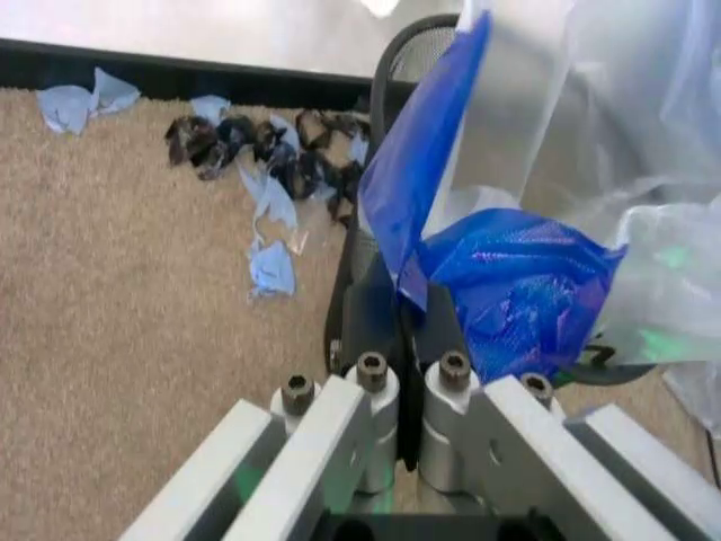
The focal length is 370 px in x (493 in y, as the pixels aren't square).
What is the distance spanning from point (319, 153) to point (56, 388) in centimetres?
37.6

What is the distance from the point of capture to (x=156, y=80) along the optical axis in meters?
0.475

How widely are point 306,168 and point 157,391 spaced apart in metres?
0.287

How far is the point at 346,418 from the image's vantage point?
7.5cm

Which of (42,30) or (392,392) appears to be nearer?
(392,392)

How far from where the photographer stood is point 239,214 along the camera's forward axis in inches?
18.61

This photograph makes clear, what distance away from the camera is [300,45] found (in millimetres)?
507

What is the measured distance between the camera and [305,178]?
51.3 cm

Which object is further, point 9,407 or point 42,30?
point 42,30

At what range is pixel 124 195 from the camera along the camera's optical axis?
17.14 inches

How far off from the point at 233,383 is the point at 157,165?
9.45 inches

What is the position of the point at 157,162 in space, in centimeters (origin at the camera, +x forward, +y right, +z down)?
(46.4, -26.2, -10.6)

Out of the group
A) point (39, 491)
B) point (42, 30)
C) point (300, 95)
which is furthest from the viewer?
point (300, 95)

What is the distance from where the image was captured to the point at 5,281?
0.363 metres

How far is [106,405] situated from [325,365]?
8.79 inches

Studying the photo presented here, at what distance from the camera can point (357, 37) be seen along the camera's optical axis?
20.54 inches

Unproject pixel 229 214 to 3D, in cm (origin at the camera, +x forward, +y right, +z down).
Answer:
(46.8, -16.9, -5.6)

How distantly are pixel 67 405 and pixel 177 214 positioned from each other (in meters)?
0.190

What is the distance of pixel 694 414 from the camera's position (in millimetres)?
643

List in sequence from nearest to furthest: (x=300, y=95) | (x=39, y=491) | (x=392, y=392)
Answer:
(x=392, y=392), (x=39, y=491), (x=300, y=95)

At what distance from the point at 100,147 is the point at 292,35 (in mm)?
267

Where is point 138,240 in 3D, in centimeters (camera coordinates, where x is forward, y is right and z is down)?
(42.0, -26.0, -2.8)

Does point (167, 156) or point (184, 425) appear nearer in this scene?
point (184, 425)
